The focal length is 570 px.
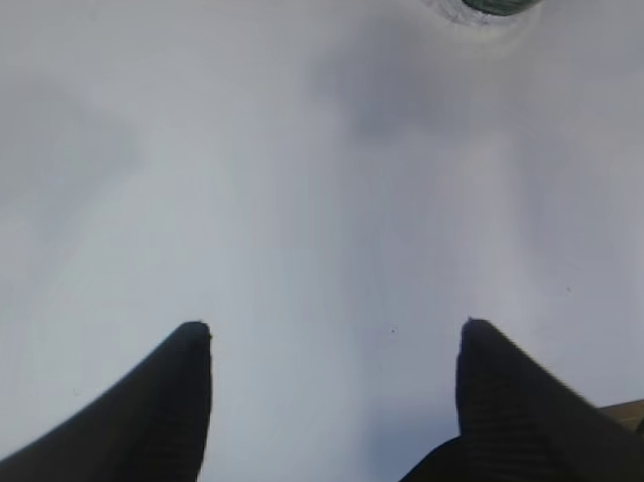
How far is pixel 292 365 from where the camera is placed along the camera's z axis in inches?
11.67

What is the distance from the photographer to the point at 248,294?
0.290 metres

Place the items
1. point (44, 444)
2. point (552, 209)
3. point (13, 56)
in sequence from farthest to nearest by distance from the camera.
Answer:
point (552, 209), point (13, 56), point (44, 444)

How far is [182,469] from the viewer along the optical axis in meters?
0.102

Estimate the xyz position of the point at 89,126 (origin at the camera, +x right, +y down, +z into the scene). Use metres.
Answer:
(-0.111, -0.055, 0.273)

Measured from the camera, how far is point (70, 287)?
27.9 cm

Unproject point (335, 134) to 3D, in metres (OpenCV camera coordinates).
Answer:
(0.007, -0.054, 0.287)

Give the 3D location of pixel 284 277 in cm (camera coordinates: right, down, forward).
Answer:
(-1.9, 1.9, 29.1)

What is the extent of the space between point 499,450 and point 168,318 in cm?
21.5

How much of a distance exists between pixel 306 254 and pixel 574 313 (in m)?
0.150

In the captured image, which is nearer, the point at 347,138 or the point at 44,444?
the point at 44,444

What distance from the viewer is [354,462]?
305mm

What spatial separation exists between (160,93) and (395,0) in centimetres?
12.6

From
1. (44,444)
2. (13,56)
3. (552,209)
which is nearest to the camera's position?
(44,444)

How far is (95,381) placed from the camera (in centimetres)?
28.5

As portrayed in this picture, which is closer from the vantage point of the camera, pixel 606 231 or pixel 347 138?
pixel 347 138

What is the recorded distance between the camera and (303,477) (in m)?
0.303

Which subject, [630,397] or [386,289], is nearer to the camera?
[386,289]

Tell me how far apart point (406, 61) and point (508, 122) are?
0.206 ft

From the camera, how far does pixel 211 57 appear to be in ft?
0.906

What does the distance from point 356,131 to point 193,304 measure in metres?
0.120

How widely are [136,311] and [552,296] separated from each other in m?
0.217

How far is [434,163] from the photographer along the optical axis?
29.5 centimetres
